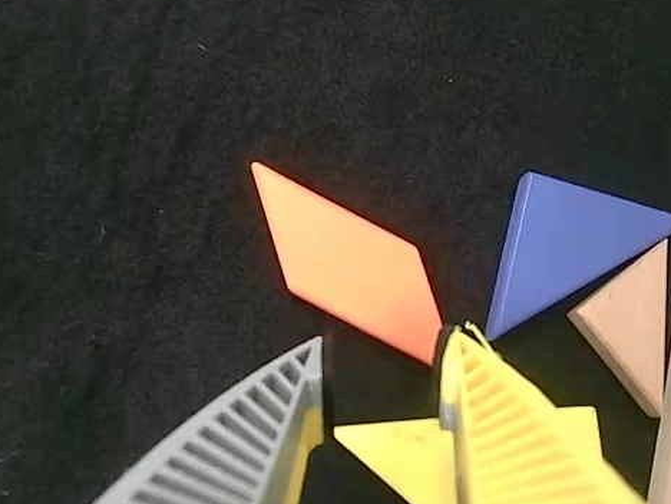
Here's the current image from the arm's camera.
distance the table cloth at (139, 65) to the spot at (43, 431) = 9.8 cm
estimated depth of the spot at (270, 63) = 18.5 cm
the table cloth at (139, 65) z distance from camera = 18.3 cm
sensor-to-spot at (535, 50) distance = 19.0 cm
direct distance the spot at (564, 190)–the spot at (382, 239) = 5.1 cm
